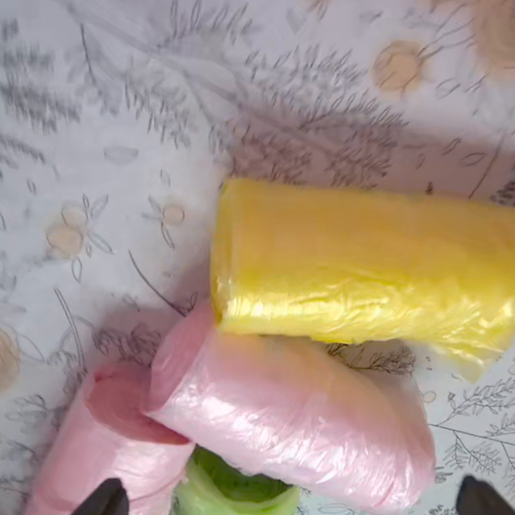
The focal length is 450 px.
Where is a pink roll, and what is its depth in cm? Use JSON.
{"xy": [310, 421], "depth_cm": 18.7}
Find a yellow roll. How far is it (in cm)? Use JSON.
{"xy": [337, 266], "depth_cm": 16.4}
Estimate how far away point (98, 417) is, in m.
0.174
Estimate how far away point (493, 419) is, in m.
0.282
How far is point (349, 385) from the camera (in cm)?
19.7
